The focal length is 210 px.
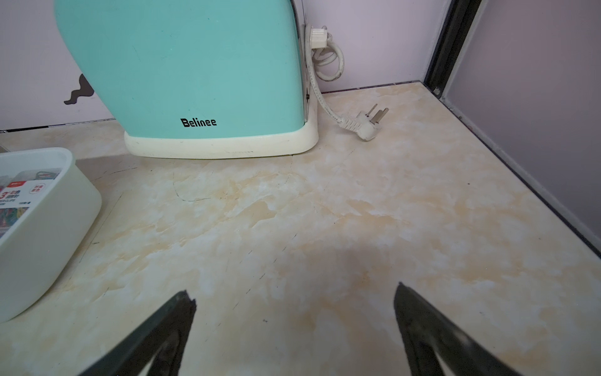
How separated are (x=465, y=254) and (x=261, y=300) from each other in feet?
0.606

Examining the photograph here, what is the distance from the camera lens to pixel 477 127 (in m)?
0.356

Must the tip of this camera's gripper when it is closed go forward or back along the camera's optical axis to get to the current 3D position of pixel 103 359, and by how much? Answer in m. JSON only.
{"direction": "back", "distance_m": 0.035}

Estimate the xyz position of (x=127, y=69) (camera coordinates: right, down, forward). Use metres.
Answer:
(-0.181, -0.115, 0.227)

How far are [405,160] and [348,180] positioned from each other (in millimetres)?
83

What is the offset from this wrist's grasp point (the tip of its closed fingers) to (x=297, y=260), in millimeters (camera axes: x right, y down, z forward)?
(2, 17, 103)

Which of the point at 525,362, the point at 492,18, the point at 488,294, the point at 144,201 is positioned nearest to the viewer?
the point at 525,362

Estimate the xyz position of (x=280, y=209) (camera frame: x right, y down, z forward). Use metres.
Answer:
(-0.016, 0.028, 0.238)

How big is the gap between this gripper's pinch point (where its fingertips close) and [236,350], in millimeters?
101

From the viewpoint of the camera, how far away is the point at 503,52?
0.307m

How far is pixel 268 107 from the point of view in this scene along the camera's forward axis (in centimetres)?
24.5

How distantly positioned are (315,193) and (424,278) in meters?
0.128

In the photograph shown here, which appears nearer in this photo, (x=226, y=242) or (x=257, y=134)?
(x=226, y=242)

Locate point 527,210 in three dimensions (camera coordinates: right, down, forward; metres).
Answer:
(0.236, 0.026, 0.212)

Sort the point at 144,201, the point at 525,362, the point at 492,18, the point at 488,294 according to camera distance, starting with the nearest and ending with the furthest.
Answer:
the point at 525,362 < the point at 488,294 < the point at 144,201 < the point at 492,18

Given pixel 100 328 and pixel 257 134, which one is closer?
pixel 100 328

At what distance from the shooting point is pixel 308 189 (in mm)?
253

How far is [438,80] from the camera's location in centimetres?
41.5

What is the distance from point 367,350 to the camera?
5.93 inches

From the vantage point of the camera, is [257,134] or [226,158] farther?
[226,158]

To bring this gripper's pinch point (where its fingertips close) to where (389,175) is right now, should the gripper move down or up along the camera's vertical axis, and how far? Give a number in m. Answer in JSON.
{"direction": "up", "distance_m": 0.060}

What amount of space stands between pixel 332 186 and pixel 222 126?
15.4cm

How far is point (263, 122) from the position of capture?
0.850ft

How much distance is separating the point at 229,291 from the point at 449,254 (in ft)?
0.656

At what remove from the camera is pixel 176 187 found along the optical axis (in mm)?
275

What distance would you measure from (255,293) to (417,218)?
17.3 cm

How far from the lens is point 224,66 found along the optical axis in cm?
21.7
